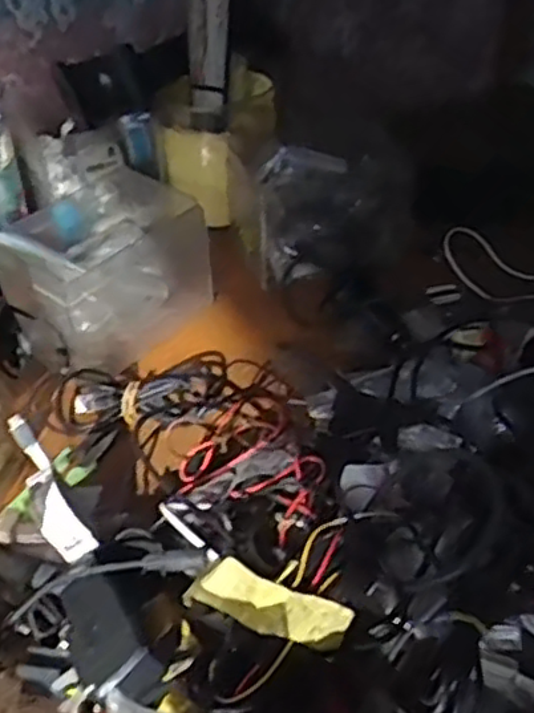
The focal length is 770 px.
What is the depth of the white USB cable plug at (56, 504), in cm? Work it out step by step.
Opposite edges: (8, 420), (88, 557)
Real size ≈ 8.9 cm
Apparent size = √((88 − 8)² + (557 − 420)²) = 159 px
Depth = focal length × real size ÷ apparent size = 770 × 8.9 ÷ 159 = 43.1 cm
